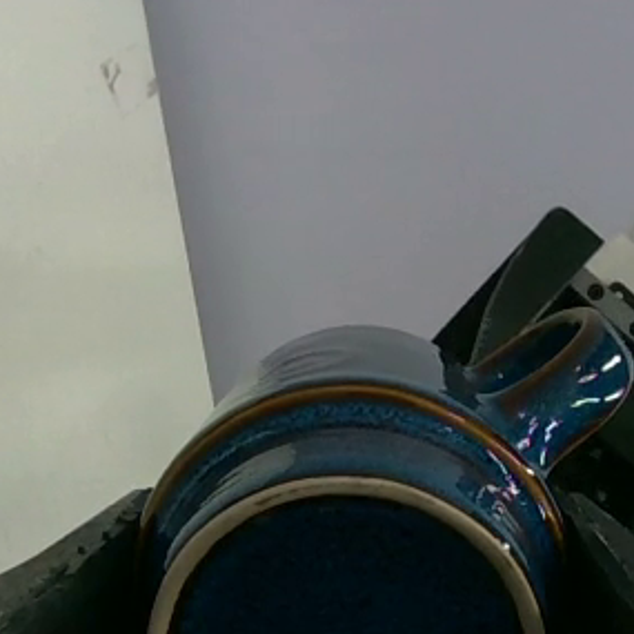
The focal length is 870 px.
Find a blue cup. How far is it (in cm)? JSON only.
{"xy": [352, 537], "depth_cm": 10.2}
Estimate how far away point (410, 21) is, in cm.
78.8
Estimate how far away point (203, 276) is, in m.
0.847
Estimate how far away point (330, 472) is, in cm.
10.1
